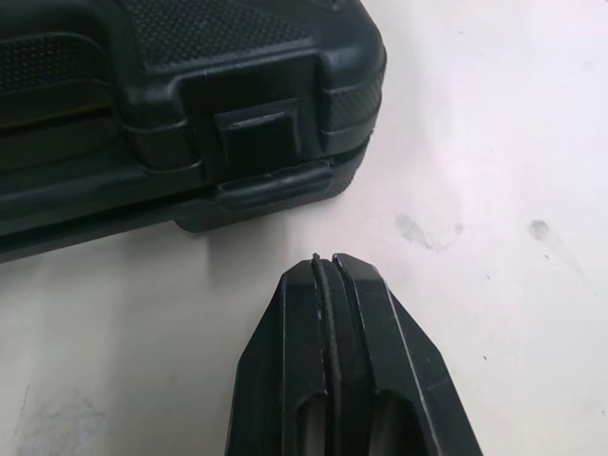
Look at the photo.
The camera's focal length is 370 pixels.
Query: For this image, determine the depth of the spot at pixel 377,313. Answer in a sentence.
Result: The spot at pixel 377,313 is at a depth of 6.7 cm.
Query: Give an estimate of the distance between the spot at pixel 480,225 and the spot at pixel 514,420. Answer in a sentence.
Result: The actual distance between the spot at pixel 480,225 and the spot at pixel 514,420 is close to 5.8 cm.
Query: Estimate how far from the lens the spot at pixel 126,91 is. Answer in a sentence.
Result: The depth of the spot at pixel 126,91 is 6.7 cm.
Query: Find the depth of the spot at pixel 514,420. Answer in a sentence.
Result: From the viewpoint of this photo, the spot at pixel 514,420 is 10.2 cm away.
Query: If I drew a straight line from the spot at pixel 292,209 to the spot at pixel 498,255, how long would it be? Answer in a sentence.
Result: As the crow flies, the spot at pixel 292,209 to the spot at pixel 498,255 is 6.9 cm.
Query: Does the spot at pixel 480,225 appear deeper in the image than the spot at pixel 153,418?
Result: Yes
